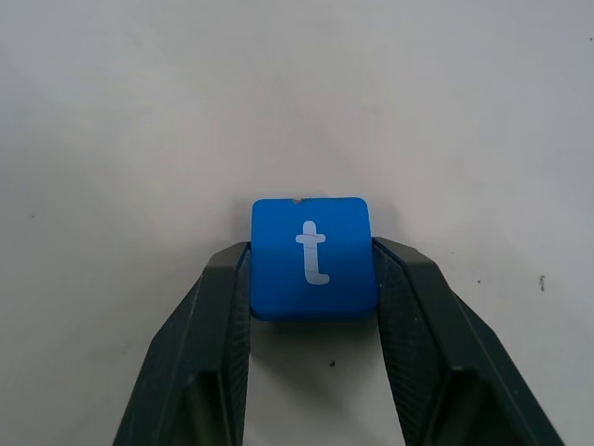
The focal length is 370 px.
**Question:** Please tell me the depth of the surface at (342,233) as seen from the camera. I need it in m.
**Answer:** About 0.097 m.

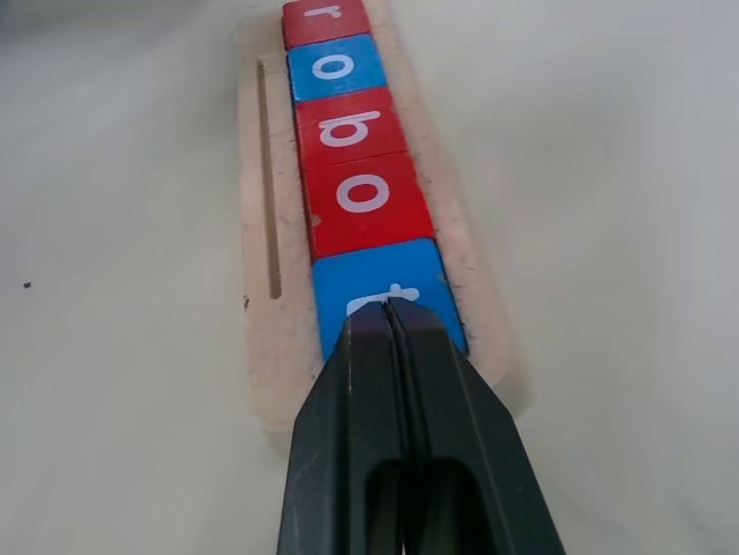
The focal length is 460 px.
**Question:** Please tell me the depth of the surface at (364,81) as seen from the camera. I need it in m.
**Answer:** About 0.154 m.

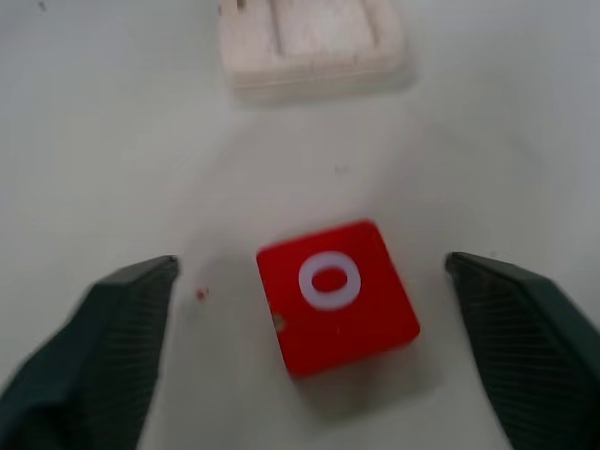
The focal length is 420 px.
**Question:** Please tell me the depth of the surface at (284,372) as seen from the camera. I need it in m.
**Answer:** About 0.100 m.

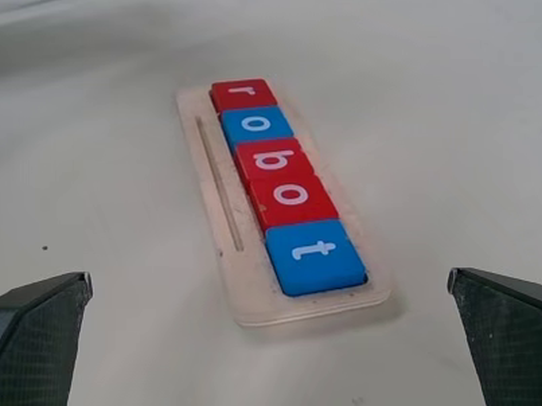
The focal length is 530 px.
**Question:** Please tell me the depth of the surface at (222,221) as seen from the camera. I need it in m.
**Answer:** About 0.240 m.

